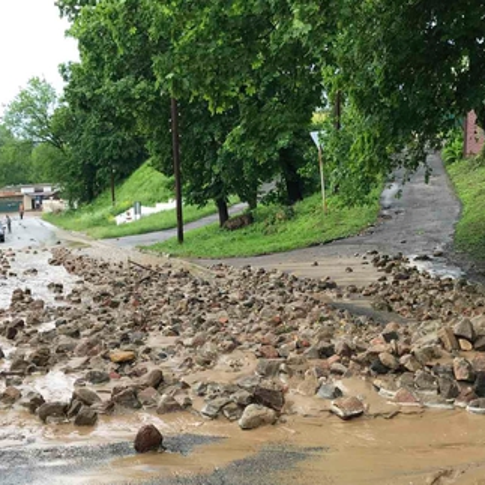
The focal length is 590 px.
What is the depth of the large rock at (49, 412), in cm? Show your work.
Edge pixels: (36, 413), (67, 405)
Actual size: about 30.7 cm
Size in the image = sqrt((67 - 36)^2 + (413 - 405)^2) = 32 px
Distance = focal length * actual size / size in the image = 590 * 30.7 / 32 = 566.0 cm
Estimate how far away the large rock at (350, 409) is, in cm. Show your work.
Edge pixels: (330, 411), (365, 404)
Actual size: about 32.4 cm
Size in the image = sqrt((365 - 330)^2 + (411 - 404)^2) = 36 px
Distance = focal length * actual size / size in the image = 590 * 32.4 / 36 = 531.0 cm
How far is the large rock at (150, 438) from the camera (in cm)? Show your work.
Edge pixels: (134, 438), (163, 438)
Actual size: about 23.9 cm
Size in the image = 163 - 134 = 29 px
Distance = focal length * actual size / size in the image = 590 * 23.9 / 29 = 486.2 cm
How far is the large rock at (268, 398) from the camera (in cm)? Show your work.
Edge pixels: (253, 389), (284, 402)
Actual size: about 32.2 cm
Size in the image = sqrt((284 - 253)^2 + (402 - 389)^2) = 34 px
Distance = focal length * actual size / size in the image = 590 * 32.2 / 34 = 558.8 cm
